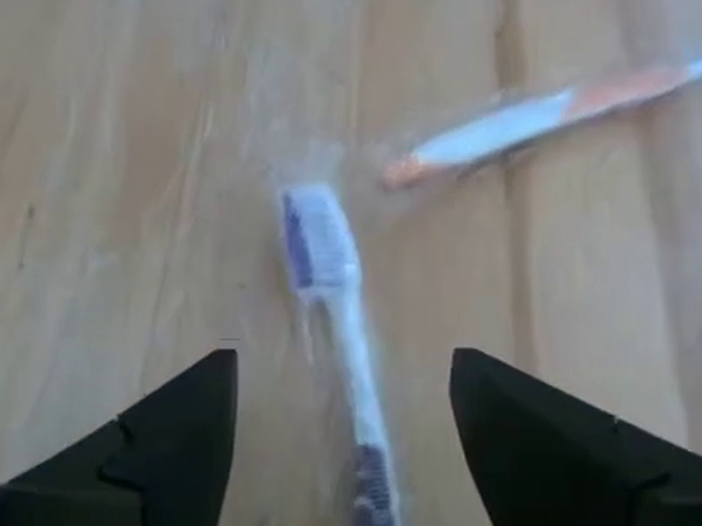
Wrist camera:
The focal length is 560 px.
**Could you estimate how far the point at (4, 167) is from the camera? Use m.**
roughly 0.14 metres

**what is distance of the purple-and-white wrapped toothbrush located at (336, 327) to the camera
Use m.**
roughly 0.14 metres

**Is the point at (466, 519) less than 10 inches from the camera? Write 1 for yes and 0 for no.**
1

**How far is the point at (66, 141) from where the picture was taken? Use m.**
roughly 0.14 metres

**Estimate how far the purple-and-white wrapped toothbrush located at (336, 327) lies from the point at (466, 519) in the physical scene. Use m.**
roughly 0.05 metres

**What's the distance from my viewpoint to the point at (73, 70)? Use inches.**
roughly 6 inches

